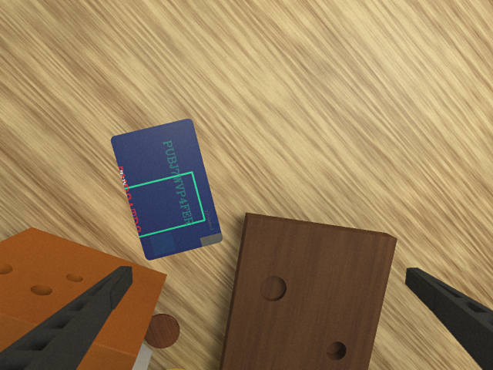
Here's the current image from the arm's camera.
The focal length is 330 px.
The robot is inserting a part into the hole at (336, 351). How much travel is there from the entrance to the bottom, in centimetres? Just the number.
0.8
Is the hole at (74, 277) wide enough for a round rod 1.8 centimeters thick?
No
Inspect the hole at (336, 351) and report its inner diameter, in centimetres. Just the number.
1.4
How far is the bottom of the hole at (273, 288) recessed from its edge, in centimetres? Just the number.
0.4
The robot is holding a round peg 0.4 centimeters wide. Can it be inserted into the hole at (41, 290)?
Yes
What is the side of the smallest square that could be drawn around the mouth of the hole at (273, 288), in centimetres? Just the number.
1.8
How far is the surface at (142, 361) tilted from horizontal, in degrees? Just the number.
90
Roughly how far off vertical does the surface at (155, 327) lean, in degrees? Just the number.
90
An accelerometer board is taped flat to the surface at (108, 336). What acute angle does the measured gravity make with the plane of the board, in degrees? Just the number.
0
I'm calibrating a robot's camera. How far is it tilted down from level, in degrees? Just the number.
81
